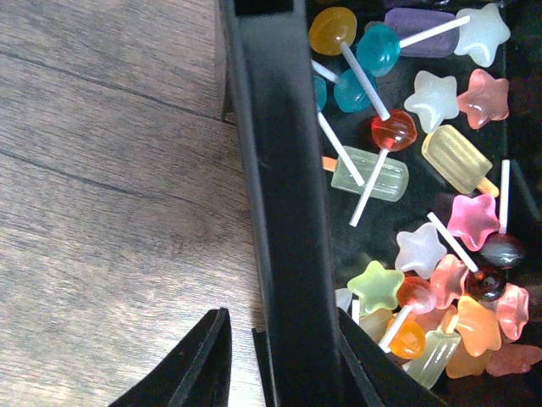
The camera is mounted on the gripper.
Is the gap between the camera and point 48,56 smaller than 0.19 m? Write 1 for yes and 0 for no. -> 1
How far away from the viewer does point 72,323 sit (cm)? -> 11.7
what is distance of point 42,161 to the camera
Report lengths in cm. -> 10.8
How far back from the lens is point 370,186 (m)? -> 0.124
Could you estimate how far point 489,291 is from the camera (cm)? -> 12.8
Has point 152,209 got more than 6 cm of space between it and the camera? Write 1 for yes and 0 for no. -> 1
